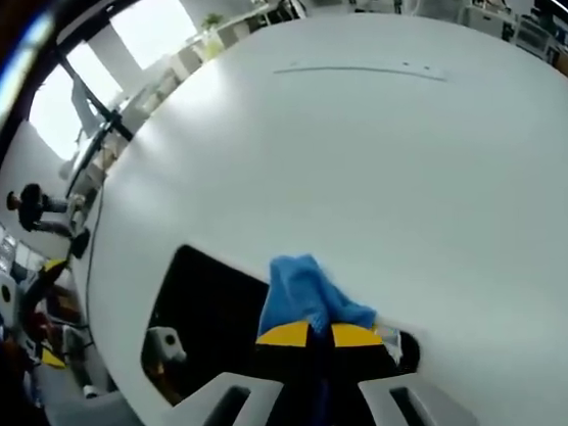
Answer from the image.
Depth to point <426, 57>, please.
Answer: I'd say 245 mm.
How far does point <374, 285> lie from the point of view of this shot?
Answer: Approximately 129 mm.
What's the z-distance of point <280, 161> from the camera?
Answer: 215 mm, roughly.
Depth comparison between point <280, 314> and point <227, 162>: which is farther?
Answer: Point <227, 162>, I'd say.
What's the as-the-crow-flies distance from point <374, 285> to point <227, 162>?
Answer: Looks like 204 mm.
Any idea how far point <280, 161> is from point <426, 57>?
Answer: That's roughly 337 mm.
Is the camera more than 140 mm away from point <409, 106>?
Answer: yep
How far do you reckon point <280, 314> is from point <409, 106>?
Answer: Somewhere around 245 mm.
